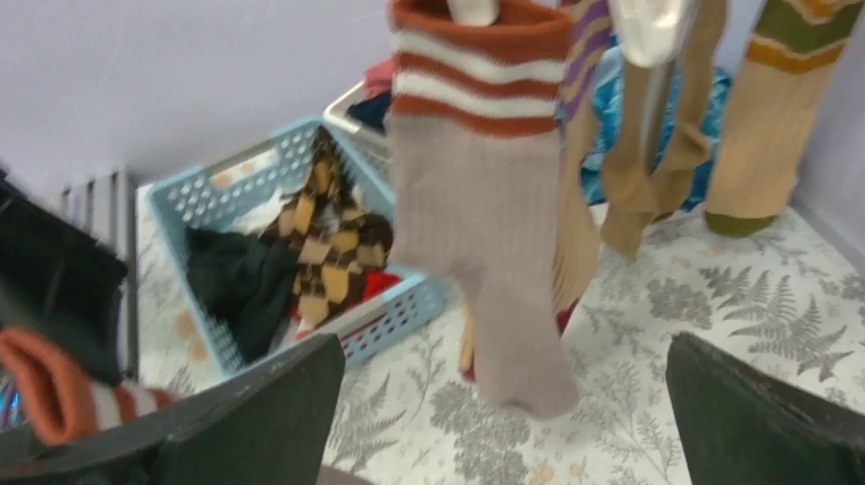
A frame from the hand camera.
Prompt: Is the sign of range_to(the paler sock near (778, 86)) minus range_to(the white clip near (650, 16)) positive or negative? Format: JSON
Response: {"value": "positive"}

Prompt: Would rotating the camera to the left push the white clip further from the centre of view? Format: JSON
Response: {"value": "yes"}

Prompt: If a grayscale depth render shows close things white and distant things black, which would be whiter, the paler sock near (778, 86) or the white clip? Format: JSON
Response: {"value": "the white clip"}

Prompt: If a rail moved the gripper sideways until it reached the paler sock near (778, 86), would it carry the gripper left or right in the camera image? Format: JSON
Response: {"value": "right"}

